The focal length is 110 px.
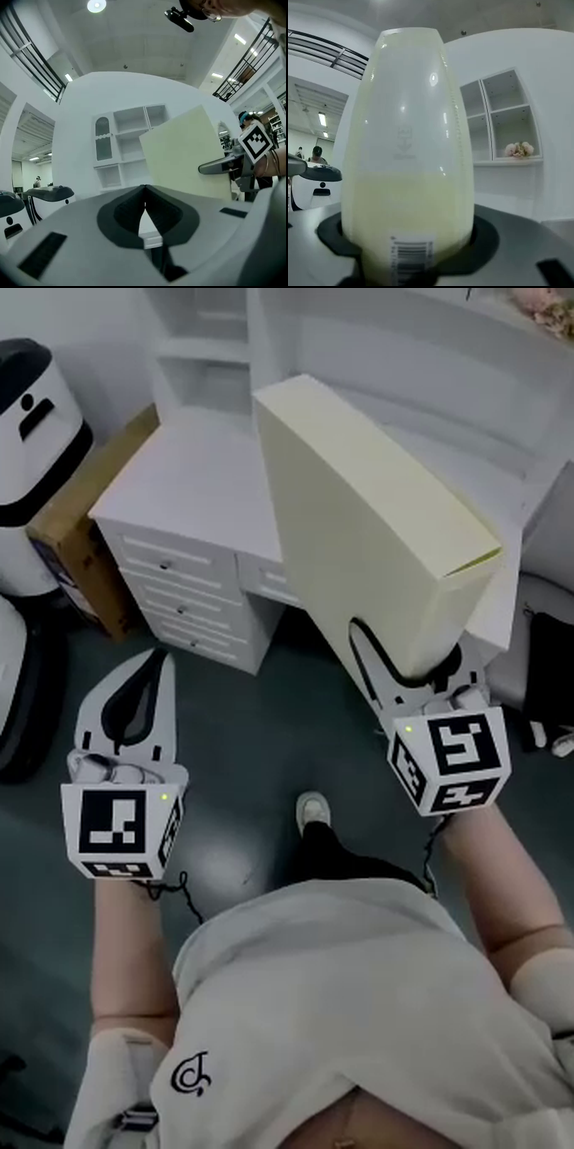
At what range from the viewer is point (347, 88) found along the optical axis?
1.438 meters

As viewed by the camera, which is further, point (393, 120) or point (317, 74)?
point (317, 74)

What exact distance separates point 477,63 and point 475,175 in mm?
1139

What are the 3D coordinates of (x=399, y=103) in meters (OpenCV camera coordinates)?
(-0.024, -0.031, 0.078)

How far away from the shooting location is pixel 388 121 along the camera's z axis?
2.81 inches

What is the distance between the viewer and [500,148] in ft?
2.513

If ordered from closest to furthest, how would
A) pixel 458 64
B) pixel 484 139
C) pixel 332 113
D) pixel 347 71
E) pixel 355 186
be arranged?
pixel 355 186 → pixel 484 139 → pixel 458 64 → pixel 347 71 → pixel 332 113

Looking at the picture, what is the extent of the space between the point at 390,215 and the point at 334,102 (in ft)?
9.494

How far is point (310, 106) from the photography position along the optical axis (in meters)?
1.569

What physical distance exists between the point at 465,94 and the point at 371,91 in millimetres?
994

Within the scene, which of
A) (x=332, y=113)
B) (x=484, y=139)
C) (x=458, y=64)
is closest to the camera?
(x=484, y=139)

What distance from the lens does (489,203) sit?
723 mm

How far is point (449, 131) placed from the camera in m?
0.079

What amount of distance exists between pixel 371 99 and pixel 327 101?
289.6 centimetres

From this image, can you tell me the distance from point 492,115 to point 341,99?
8.164 ft

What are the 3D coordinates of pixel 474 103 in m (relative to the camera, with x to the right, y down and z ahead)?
(0.410, -0.357, 0.970)

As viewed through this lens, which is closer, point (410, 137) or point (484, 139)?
point (410, 137)

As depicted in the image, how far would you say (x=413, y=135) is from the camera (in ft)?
0.241

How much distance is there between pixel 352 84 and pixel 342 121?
79.2 centimetres

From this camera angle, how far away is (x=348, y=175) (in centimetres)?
5.6

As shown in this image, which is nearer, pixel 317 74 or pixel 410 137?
pixel 410 137

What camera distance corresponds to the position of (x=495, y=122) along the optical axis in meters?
0.753

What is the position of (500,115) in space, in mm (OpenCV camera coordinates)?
(462, -178, 659)
